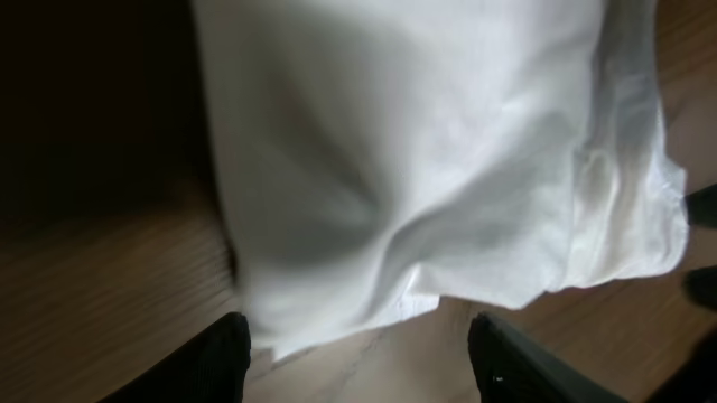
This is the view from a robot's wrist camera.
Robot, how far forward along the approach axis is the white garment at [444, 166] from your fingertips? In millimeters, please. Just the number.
53

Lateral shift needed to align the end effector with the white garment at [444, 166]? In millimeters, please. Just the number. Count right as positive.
+30

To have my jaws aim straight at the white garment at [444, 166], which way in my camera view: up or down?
up

